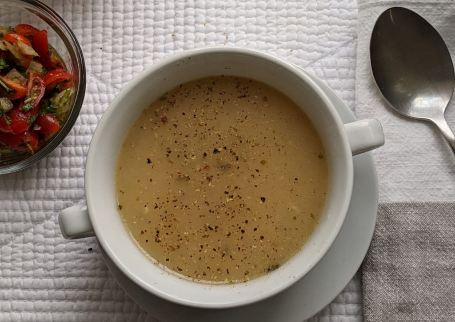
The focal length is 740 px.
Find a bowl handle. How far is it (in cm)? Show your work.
Pixel: (364, 135)
Opposite edges: (347, 138), (383, 132)
Span in pixels = sqrt((383 - 347)^2 + (138 - 132)^2) = 36 px
Actual span ≈ 1.5 cm
Depth = focal length * actual span / span in pixels = 740 * 1.5 / 36 = 30.8 cm
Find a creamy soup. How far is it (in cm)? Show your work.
Pixel: (221, 179)
Opposite edges: (119, 208), (323, 150)
Span in pixels = sqrt((323 - 119)^2 + (208 - 150)^2) = 212 px
Actual span ≈ 9.6 cm
Depth = focal length * actual span / span in pixels = 740 * 9.6 / 212 = 33.5 cm
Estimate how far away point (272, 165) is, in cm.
33.2
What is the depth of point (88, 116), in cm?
36.9
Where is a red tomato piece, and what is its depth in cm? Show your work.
Pixel: (42, 48)
Opposite edges: (38, 31), (48, 69)
Span in pixels = sqrt((48 - 38)^2 + (69 - 31)^2) = 39 px
Actual span ≈ 1.9 cm
Depth = focal length * actual span / span in pixels = 740 * 1.9 / 39 = 36.1 cm
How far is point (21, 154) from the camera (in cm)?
36.8
